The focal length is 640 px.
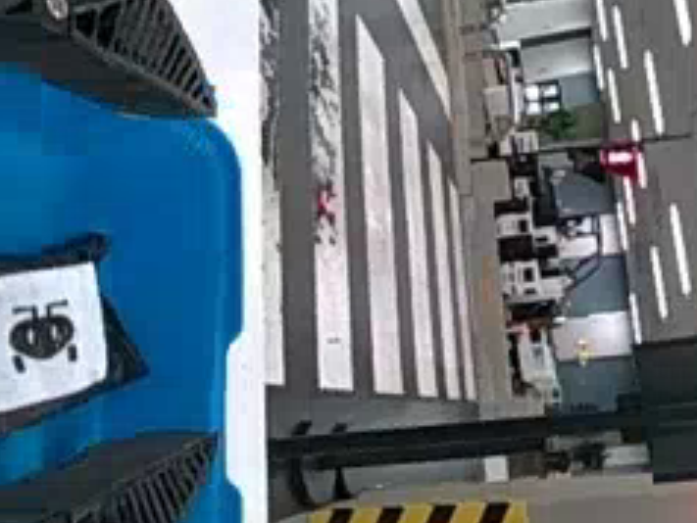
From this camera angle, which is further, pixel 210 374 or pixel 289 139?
pixel 289 139

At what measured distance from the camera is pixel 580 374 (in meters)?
9.84

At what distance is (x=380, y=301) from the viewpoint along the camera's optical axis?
11.760 ft

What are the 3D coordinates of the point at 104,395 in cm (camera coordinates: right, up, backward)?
(-13.1, -7.3, -36.9)

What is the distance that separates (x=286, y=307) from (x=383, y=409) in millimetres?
1231

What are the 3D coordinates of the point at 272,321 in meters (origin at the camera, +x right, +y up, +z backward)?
(-0.261, -0.214, -2.318)

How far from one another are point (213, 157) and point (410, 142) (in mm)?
4488

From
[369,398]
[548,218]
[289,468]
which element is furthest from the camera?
[548,218]

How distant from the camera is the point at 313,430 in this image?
8.243 ft

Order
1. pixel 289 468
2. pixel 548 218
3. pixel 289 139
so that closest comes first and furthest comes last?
pixel 289 468 → pixel 289 139 → pixel 548 218

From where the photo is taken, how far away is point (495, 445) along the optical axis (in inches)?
59.30

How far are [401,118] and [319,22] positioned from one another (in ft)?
4.93

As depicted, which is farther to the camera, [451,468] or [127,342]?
[451,468]

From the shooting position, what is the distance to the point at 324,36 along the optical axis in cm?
324.7

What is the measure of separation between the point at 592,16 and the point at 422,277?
16.400ft

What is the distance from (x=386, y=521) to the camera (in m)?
2.27

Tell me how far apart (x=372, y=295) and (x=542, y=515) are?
1.62 metres

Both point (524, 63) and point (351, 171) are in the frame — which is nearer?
point (351, 171)

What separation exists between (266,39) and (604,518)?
2157 millimetres

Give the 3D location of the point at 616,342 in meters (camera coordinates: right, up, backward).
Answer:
(3.876, -1.176, -8.802)

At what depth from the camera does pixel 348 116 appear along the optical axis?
3.43m

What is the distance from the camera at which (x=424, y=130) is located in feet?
17.44

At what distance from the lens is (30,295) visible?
0.948 feet
